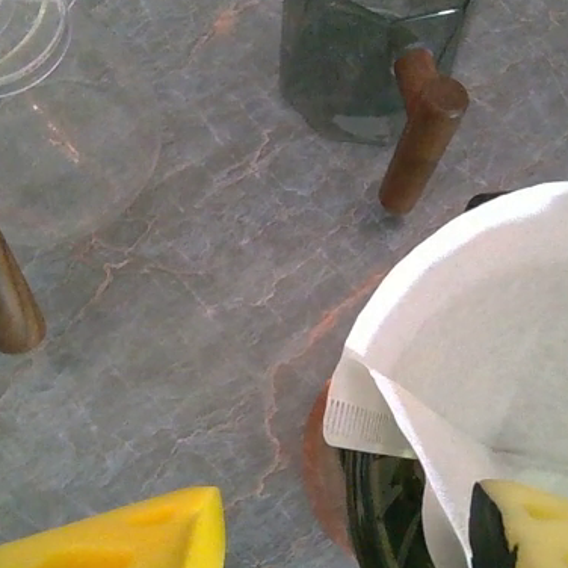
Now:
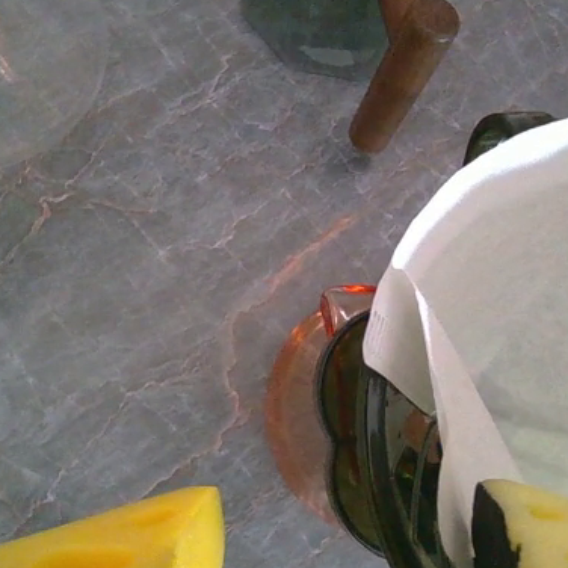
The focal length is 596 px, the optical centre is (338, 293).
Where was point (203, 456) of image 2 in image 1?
[246, 500]
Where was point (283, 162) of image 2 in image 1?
[319, 224]
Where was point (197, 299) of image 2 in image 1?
[241, 353]
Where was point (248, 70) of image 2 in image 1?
[287, 142]
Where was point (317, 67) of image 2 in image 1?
[350, 135]
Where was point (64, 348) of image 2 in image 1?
[123, 399]
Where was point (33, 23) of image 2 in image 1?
[100, 112]
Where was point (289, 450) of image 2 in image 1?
[326, 495]
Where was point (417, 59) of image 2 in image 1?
[432, 133]
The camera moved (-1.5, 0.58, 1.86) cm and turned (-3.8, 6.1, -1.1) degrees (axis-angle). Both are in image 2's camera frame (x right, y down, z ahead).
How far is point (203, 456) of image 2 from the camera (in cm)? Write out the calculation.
Match in image 1: (246, 500)
Lens distortion: small
With the camera's turn undone = (246, 500) rotated by (3.8, -6.1, 1.1) degrees = (179, 458)
Disparity in x = 179 - 203 = -24 px
Pixels from centre = 179 - 338 = -159 px
Depth = (focal length * move right - pixels from centre * move ahead) / disparity = (596 * (-1.5) - (-159) * 1.86) / (-24) = (-894 - (-295.74)) / (-24) = -598.26 / (-24) = 24.9 cm
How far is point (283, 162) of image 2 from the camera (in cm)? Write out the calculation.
Match in image 1: (319, 224)
Lens distortion: small
With the camera's turn undone = (319, 224) rotated by (3.8, -6.1, 1.1) degrees = (256, 182)
Disparity in x = 256 - 283 = -27 px
Pixels from centre = 256 - 338 = -82 px
Depth = (focal length * move right - pixels from centre * move ahead) / disparity = (596 * (-1.5) - (-82) * 1.86) / (-27) = (-894 - (-152.52)) / (-27) = -741.48 / (-27) = 27.5 cm
